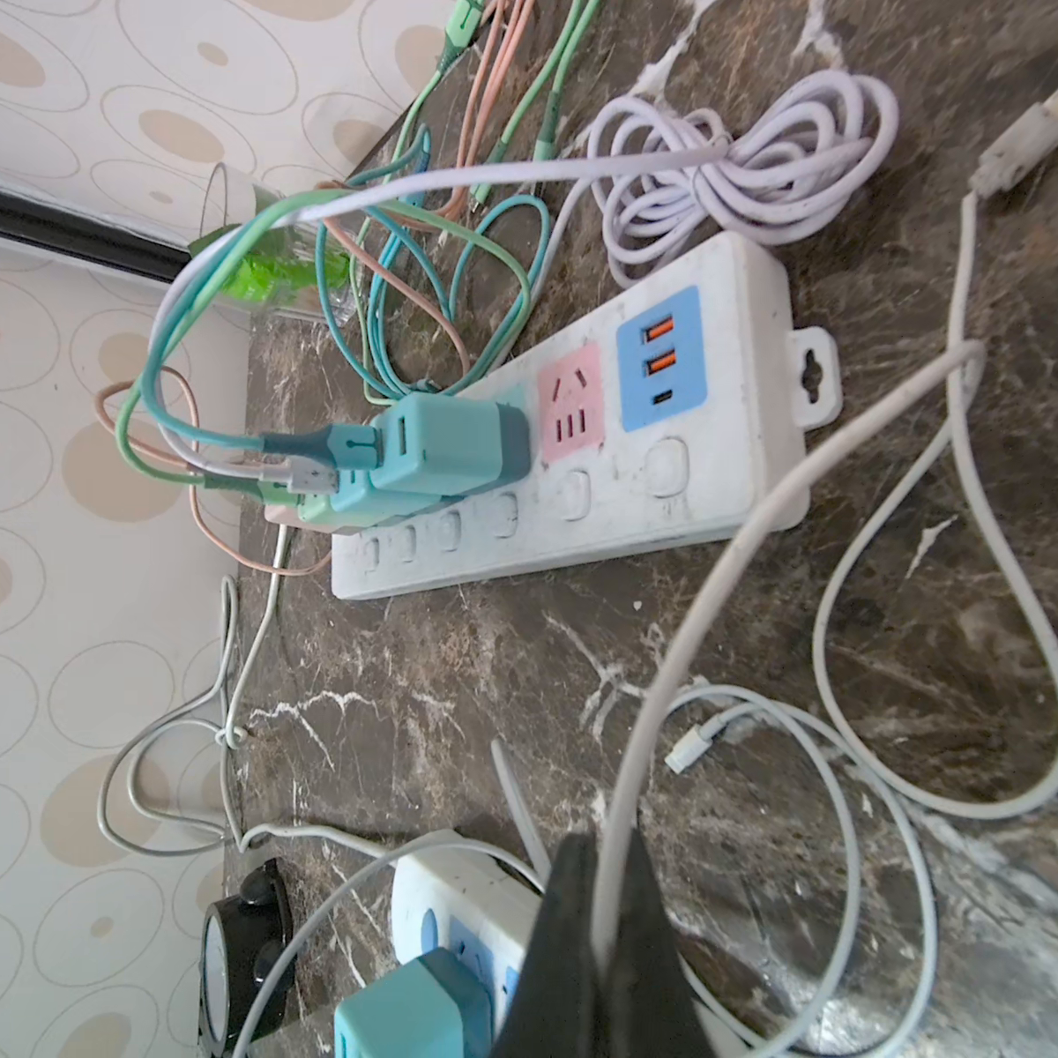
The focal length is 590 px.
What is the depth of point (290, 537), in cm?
52.3
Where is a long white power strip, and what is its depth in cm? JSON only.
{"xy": [671, 409], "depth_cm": 17.6}
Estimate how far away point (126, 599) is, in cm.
63.9
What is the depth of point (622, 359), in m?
0.192
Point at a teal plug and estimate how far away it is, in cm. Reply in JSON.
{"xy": [424, 1011], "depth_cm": 21.4}
